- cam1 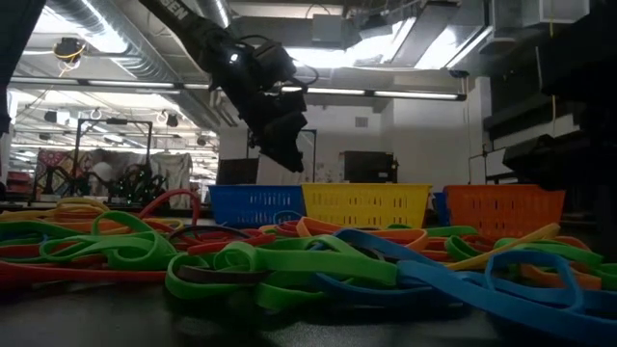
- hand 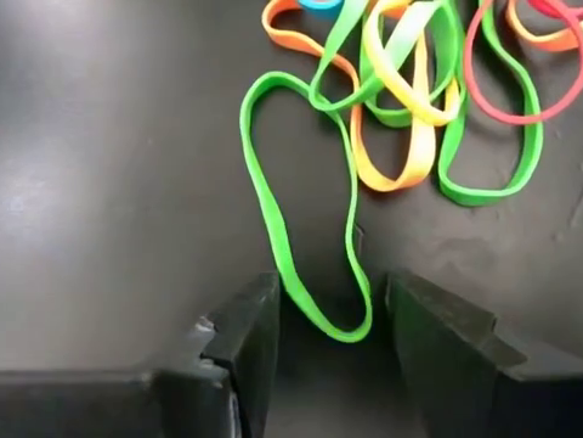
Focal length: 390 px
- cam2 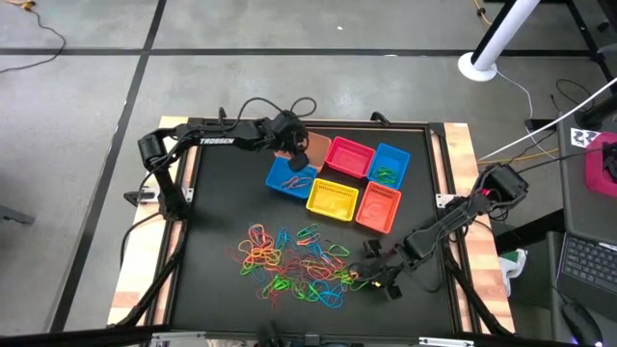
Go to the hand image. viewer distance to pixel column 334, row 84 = 0.110 metres
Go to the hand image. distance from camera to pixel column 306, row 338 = 0.105 metres
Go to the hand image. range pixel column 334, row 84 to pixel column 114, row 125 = 0.066 metres
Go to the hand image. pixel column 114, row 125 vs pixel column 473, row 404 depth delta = 0.056 metres
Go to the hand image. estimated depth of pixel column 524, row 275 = 0.097 metres
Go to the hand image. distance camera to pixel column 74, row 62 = 0.124 metres
